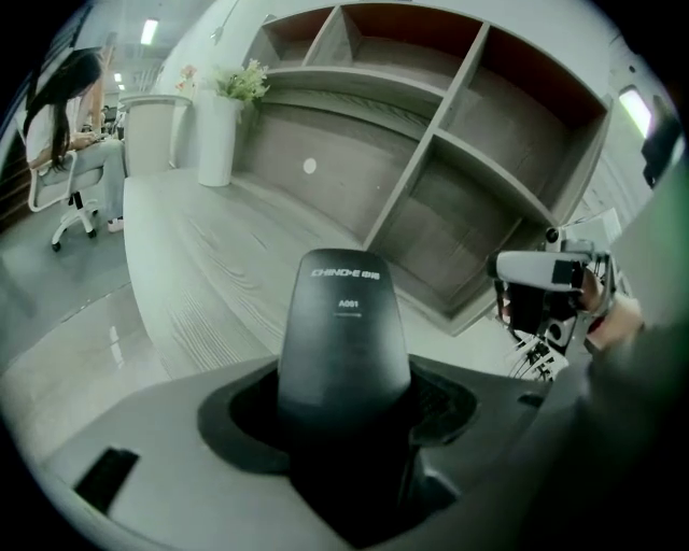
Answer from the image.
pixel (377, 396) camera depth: 6.6cm
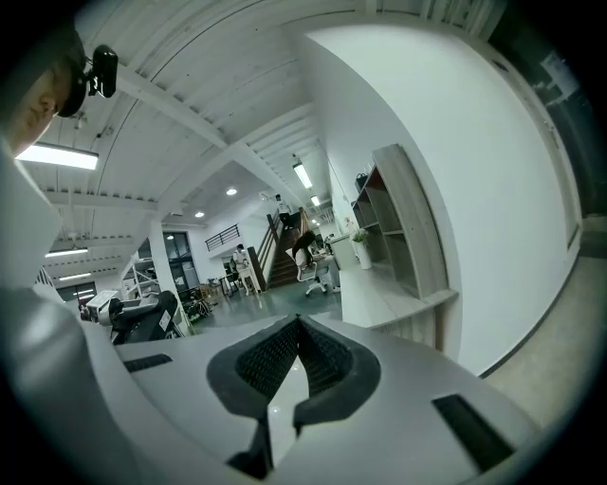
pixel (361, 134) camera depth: 72.1cm
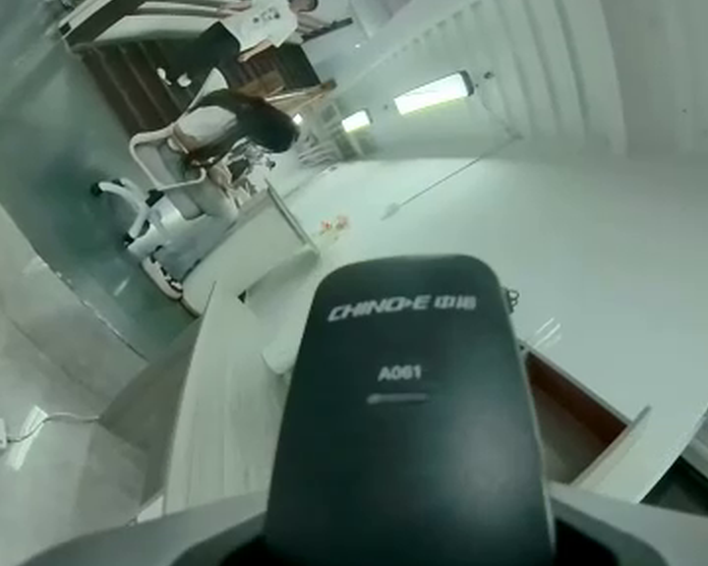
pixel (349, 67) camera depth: 362.3cm
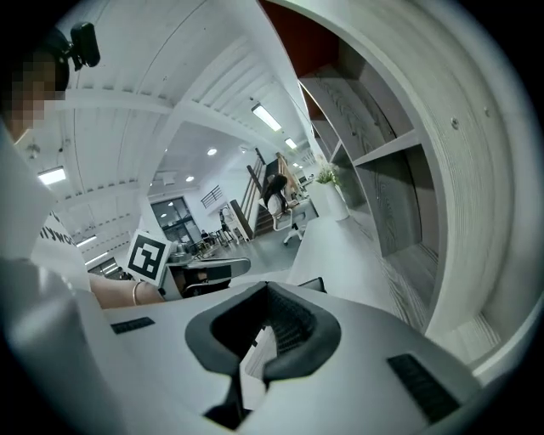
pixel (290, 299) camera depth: 7.7cm
